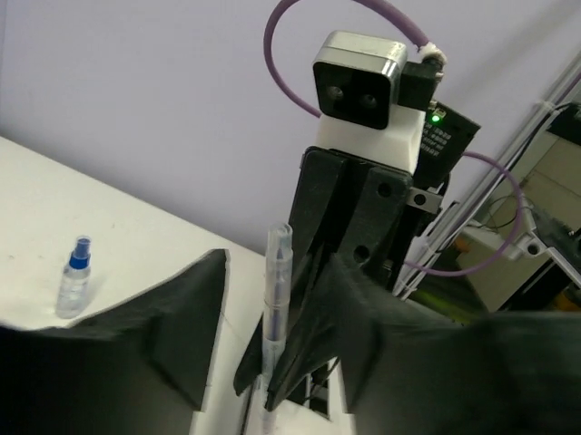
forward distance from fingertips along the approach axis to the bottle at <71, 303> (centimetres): 13
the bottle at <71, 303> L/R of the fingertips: left
